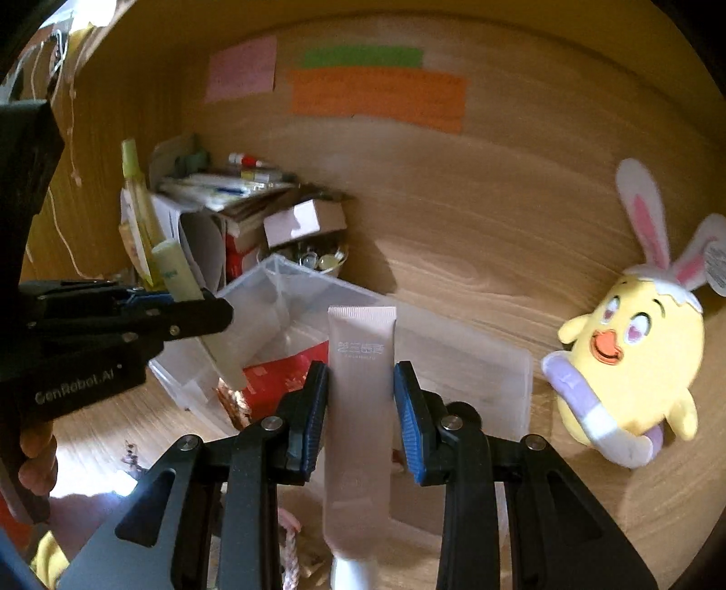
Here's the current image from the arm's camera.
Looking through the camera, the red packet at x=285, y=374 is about 24 cm away.
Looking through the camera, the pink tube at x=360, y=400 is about 12 cm away.
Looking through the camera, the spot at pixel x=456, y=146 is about 24 cm away.
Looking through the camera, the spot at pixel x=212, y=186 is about 27 cm away.
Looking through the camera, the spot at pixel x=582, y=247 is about 22 cm away.
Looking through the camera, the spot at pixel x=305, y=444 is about 7 cm away.
